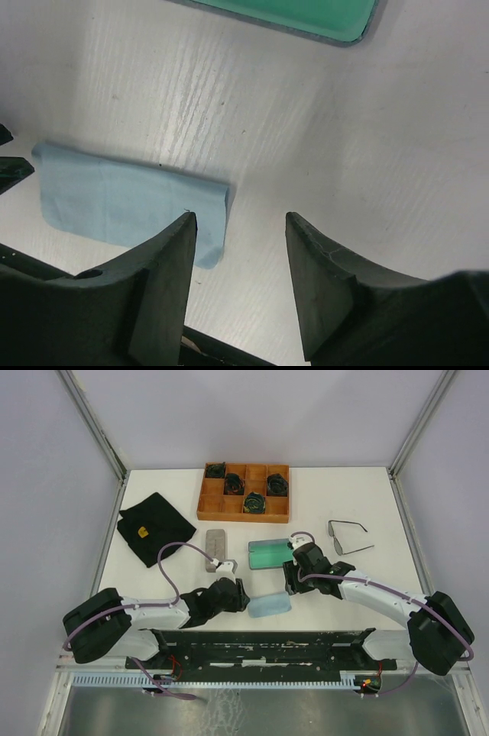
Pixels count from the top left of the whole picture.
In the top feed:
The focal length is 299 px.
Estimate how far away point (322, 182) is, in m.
0.181
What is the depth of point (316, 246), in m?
0.099
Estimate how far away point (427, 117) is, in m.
0.160
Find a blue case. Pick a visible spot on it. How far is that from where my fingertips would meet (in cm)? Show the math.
Where the fingertips would meet: pixel (240, 217), depth ≈ 14.9 cm
Blue case: pixel (130, 201), depth ≈ 20.8 cm
Forward = object depth − fingertip depth = 20.8 − 14.9 = 5.9 cm
Right of the fingertips ≈ -7.8 cm
Down from the fingertips ≈ -0.4 cm
Total distance = √(forward² + right² + down²) = √(5.9² + (-7.8)² + (-0.4)²) = 9.8 cm
